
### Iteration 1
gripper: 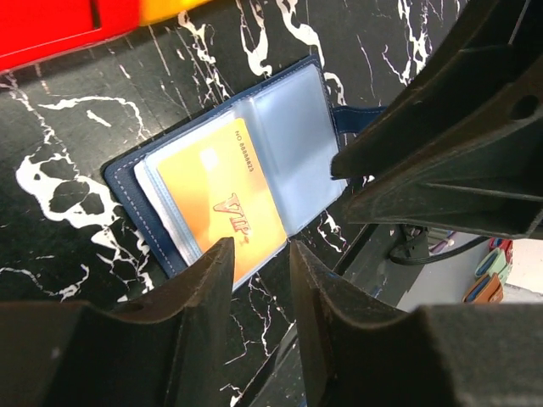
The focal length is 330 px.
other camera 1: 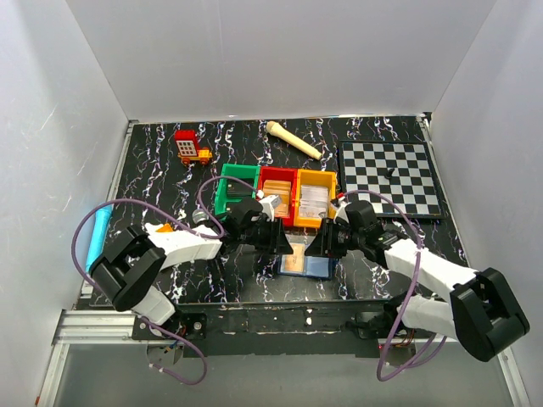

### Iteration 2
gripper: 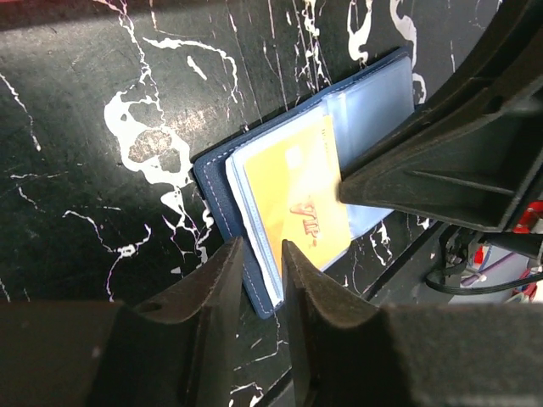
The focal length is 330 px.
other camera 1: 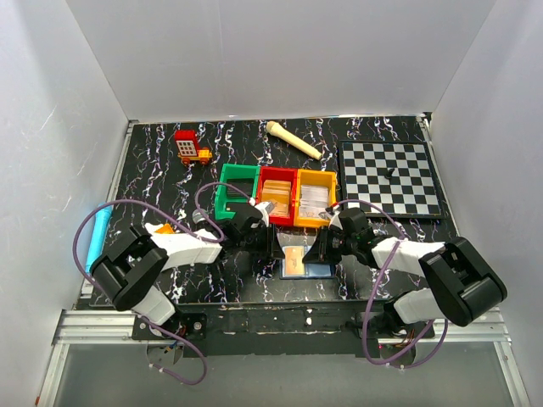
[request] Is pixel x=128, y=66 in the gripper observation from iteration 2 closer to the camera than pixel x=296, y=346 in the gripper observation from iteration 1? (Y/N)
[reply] Y.
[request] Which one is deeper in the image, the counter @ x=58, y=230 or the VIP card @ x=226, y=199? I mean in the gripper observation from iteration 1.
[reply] VIP card
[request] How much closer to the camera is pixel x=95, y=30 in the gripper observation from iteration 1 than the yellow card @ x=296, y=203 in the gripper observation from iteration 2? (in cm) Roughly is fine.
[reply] 6
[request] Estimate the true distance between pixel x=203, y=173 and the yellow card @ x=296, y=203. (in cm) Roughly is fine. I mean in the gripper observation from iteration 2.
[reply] 5
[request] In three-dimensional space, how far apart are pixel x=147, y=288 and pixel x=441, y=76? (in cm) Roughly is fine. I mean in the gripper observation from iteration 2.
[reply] 24
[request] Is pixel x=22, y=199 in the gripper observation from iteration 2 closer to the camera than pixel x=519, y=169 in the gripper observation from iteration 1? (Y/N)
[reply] Y.
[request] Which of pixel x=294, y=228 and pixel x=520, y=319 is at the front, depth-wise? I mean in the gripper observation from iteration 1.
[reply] pixel x=520, y=319
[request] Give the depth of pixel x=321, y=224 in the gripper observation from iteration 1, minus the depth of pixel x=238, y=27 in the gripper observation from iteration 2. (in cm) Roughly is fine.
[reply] 13
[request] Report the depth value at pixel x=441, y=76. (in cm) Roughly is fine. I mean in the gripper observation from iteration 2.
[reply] 24
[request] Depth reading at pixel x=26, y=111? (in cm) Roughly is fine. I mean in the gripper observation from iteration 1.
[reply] 13
